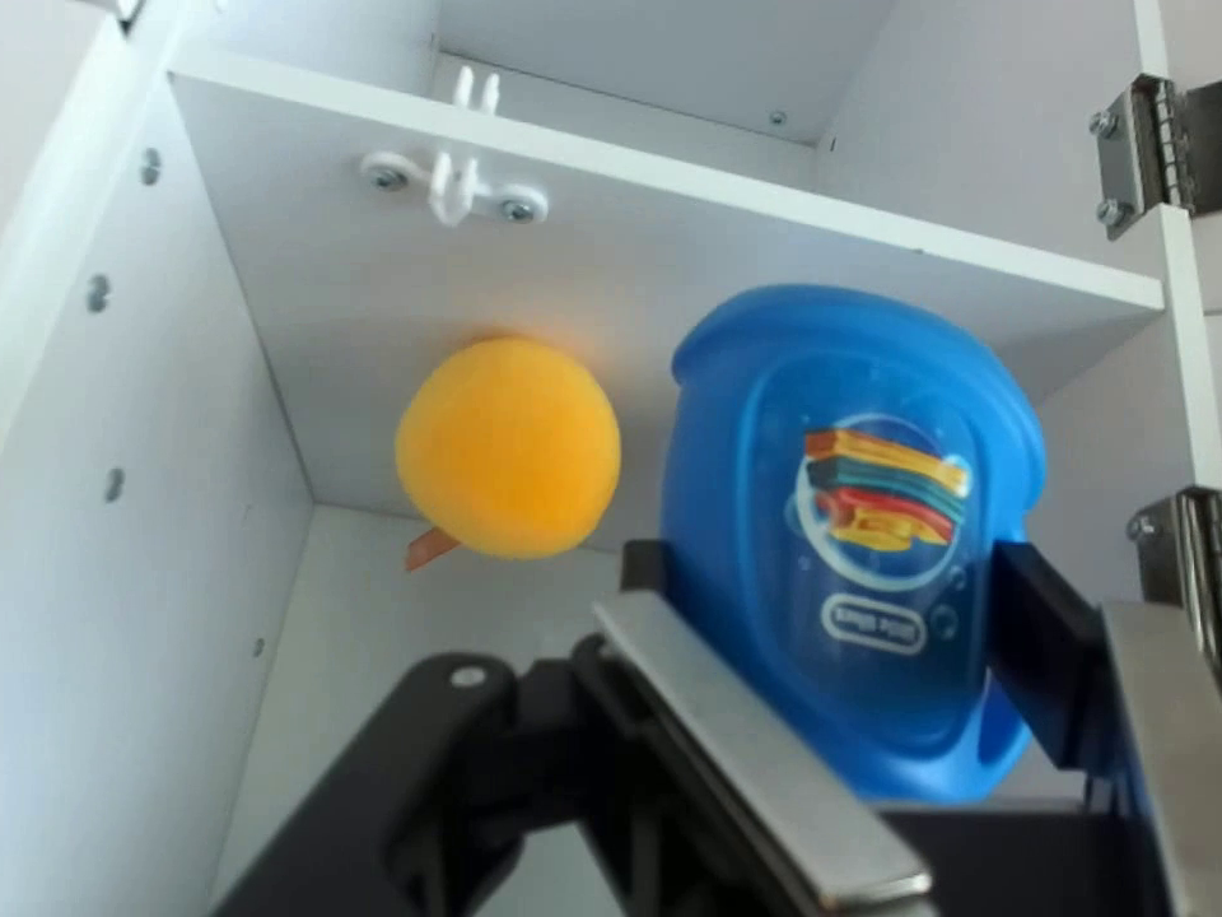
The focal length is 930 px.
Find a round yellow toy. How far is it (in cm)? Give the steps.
Pixel: (511, 445)
Endpoints: (459, 544), (568, 350)
Size in the image = √((568 − 459)² + (544 − 350)²) = 223 px
True size ≈ 6.5 cm
Distance = focal length × true size / size in the image = 930 × 6.5 / 223 = 27.1 cm
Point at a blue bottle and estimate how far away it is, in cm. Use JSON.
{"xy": [858, 508], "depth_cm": 14.4}
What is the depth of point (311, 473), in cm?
40.6
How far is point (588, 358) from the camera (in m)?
0.285
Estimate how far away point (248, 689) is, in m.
0.376
